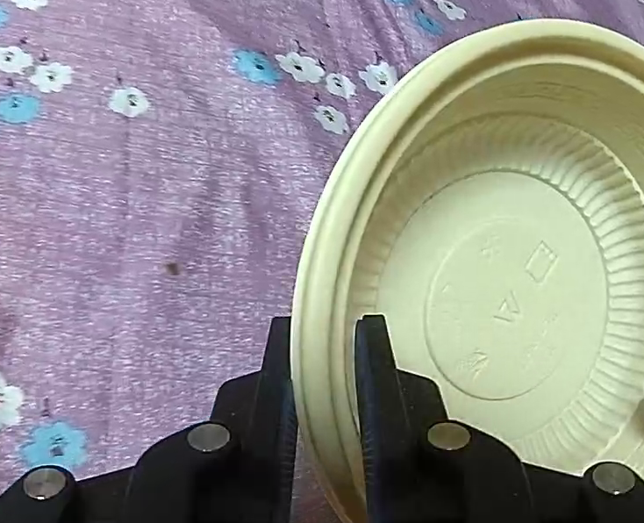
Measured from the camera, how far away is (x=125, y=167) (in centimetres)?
21.9

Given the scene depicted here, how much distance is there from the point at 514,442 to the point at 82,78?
233mm

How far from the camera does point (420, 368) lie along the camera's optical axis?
0.147 meters

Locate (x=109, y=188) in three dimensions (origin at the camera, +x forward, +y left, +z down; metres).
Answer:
(0.213, 0.089, -0.029)

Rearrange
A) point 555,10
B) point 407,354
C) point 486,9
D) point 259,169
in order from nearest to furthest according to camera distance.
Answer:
point 407,354 → point 259,169 → point 486,9 → point 555,10

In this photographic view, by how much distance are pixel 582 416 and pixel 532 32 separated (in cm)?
11.6

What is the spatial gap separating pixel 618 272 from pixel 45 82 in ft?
0.815

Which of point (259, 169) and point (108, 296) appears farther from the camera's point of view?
point (259, 169)

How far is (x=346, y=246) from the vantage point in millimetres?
101

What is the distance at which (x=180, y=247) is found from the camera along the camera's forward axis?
21.6cm

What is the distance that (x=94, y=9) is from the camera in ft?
0.799

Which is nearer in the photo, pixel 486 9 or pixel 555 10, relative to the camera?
pixel 486 9

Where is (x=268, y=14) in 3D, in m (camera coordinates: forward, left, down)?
(0.286, 0.031, -0.140)

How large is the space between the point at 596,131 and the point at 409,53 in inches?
7.68

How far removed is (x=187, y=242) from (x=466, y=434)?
0.161m

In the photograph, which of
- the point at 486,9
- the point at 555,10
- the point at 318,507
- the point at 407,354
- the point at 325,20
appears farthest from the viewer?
the point at 555,10

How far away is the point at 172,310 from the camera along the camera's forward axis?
20.5cm

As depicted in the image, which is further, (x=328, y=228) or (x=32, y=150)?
(x=32, y=150)

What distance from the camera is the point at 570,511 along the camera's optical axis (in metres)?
0.070

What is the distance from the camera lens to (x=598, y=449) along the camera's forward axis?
147mm

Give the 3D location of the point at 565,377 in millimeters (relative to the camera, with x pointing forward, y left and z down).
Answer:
(156, -76, 38)

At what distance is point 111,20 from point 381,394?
0.794 feet

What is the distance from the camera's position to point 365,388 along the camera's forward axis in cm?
9.7
